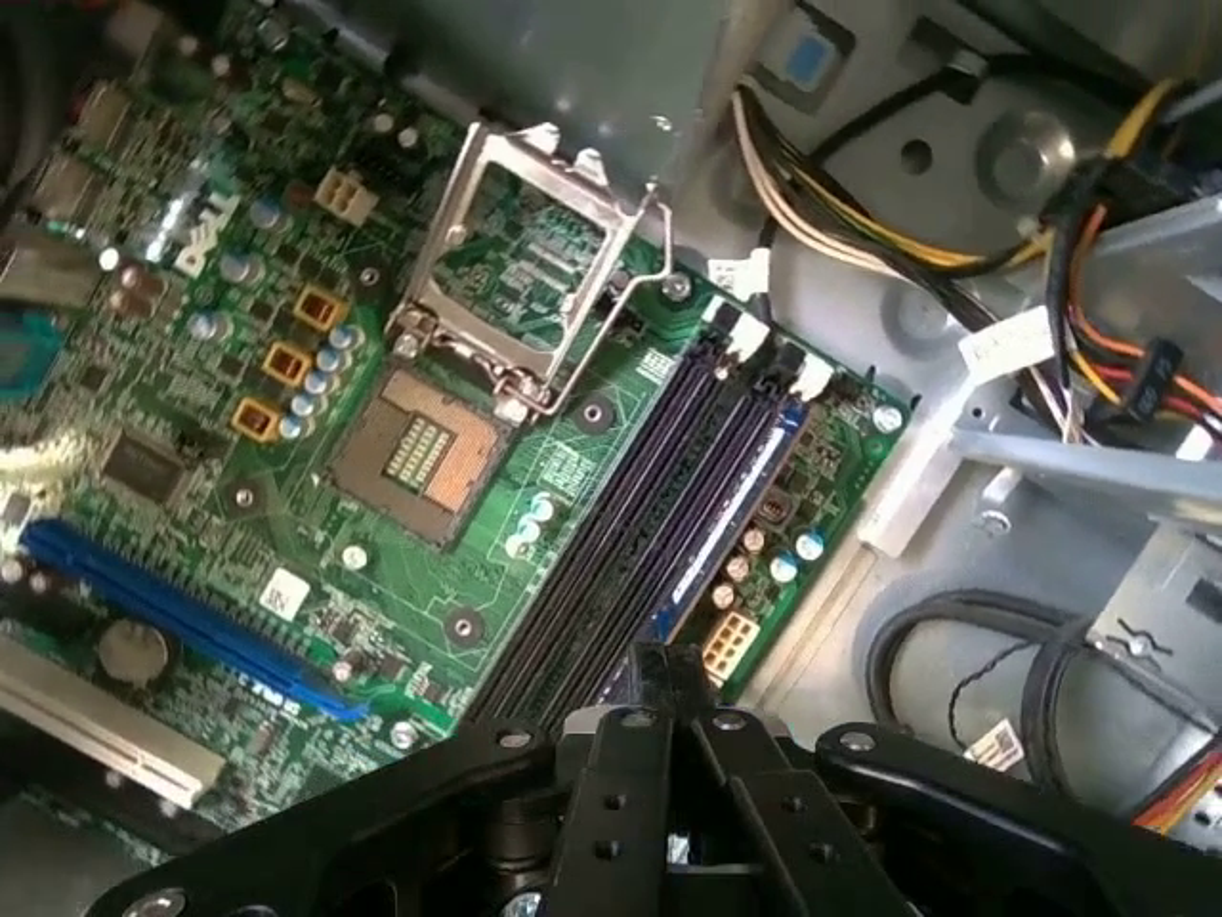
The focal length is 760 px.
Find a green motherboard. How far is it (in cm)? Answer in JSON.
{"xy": [226, 428], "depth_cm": 22.0}
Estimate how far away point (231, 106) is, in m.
0.210
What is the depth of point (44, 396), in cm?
21.9
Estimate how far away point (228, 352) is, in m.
0.218
